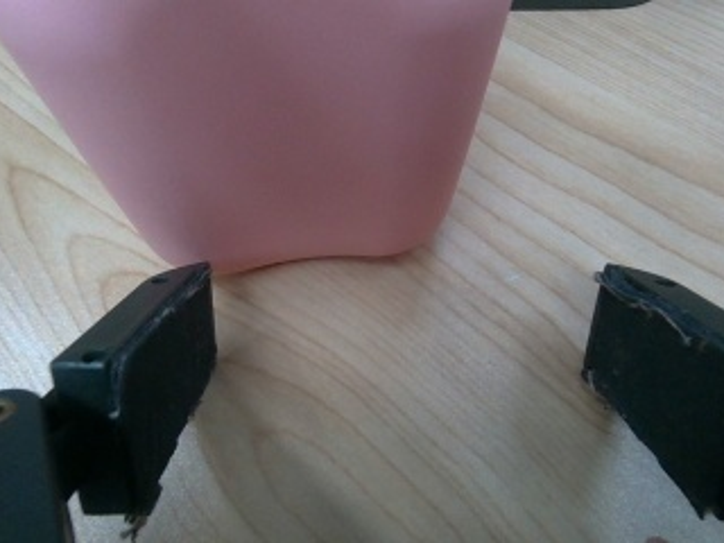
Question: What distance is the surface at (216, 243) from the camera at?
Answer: Around 9 centimeters

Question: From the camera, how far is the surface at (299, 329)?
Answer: Around 11 centimeters

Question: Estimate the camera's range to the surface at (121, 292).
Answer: Around 11 centimeters

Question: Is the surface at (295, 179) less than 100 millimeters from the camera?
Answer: Yes

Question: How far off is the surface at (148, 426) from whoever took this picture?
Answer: Around 6 centimeters

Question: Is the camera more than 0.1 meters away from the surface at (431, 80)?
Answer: No

